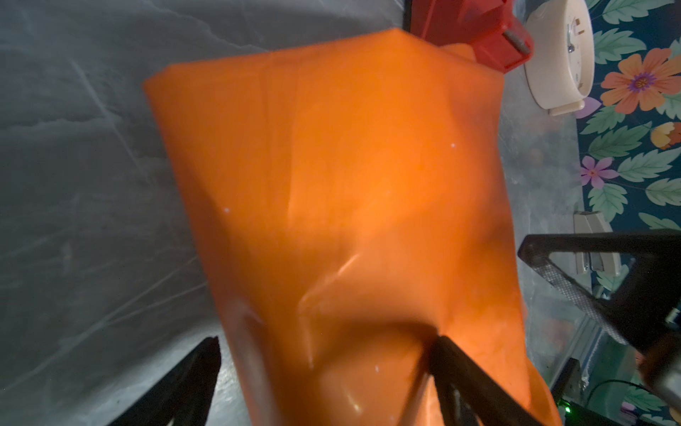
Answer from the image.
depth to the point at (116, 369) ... 9.2 centimetres
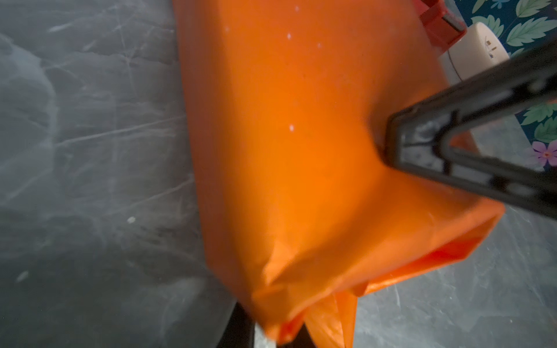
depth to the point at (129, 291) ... 8.9 centimetres
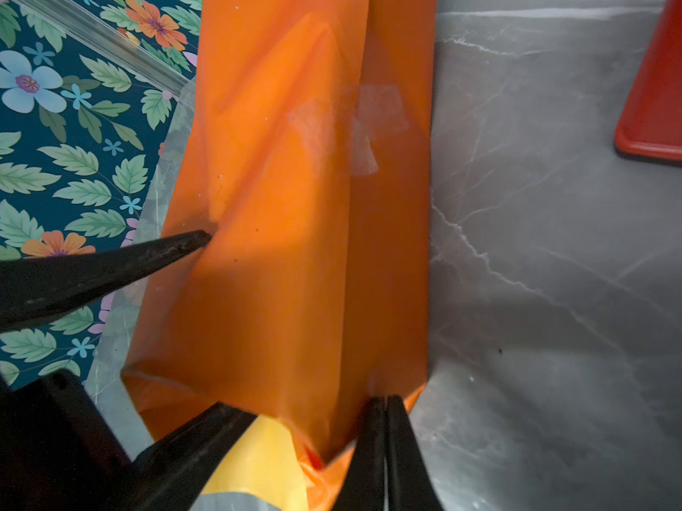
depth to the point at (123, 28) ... 57.3 centimetres
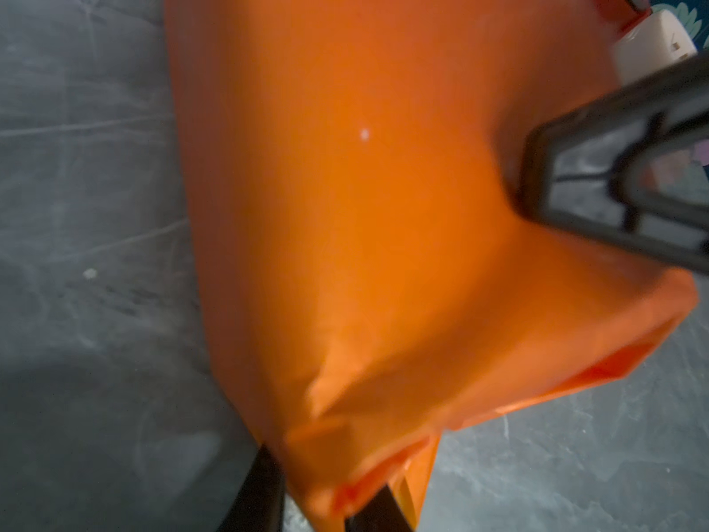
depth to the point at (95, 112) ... 9.0 centimetres
